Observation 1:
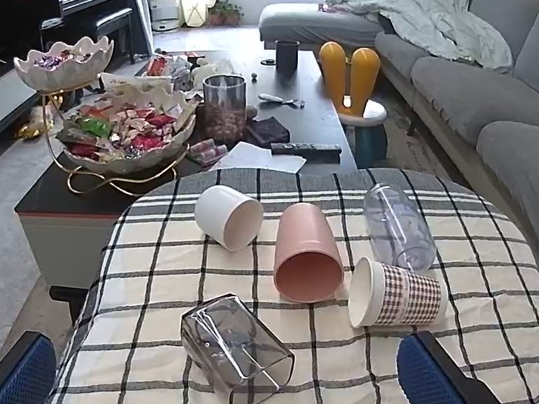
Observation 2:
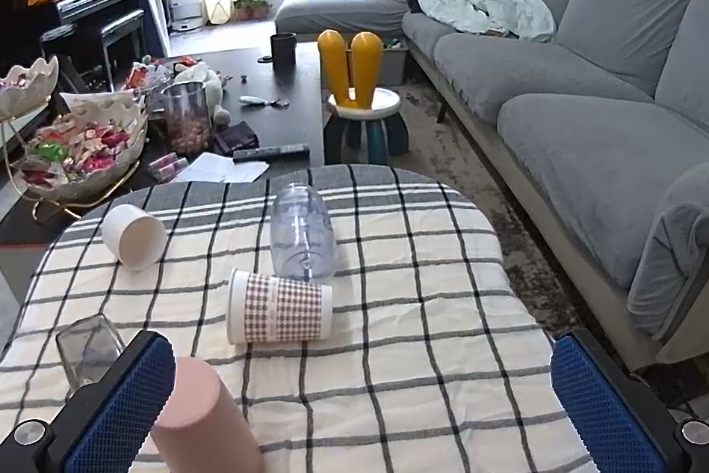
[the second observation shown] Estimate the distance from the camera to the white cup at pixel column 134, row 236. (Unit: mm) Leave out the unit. 481
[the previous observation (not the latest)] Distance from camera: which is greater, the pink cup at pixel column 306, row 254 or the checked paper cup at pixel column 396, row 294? pink cup
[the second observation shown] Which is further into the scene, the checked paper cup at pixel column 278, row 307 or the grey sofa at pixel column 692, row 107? grey sofa
